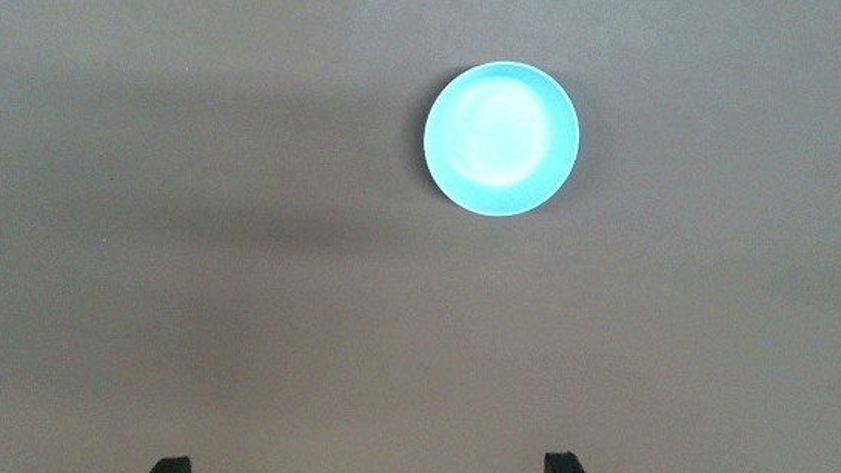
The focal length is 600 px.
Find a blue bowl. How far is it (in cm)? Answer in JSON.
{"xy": [499, 140], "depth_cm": 49.9}
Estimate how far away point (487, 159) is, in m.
0.504
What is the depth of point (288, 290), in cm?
55.0
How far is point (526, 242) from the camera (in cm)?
52.9
